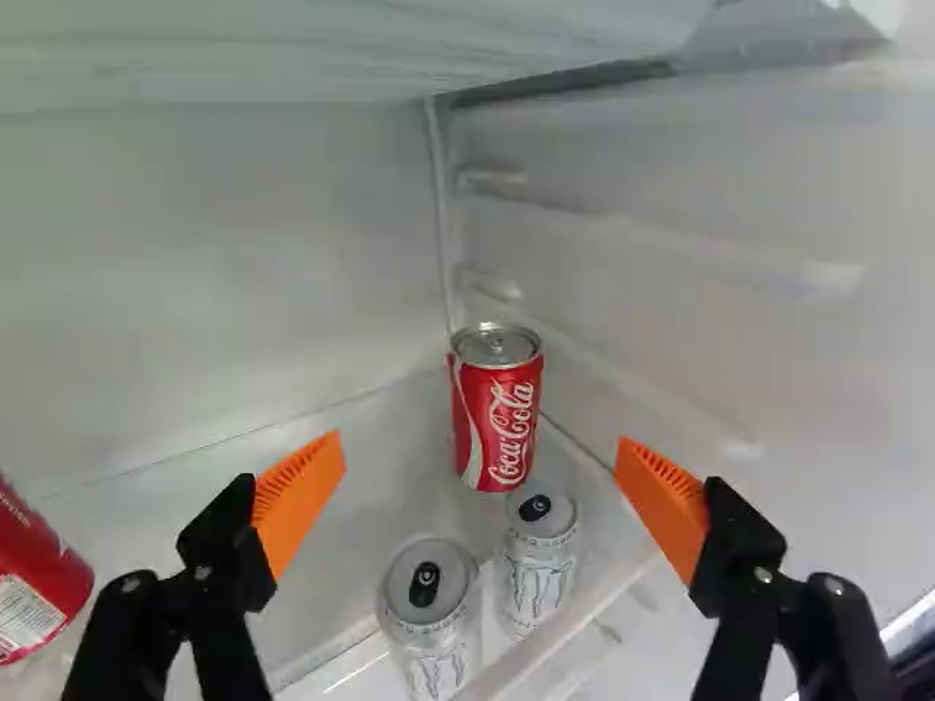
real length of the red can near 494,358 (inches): 4.3
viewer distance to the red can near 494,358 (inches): 7.5
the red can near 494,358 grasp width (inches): 2.0
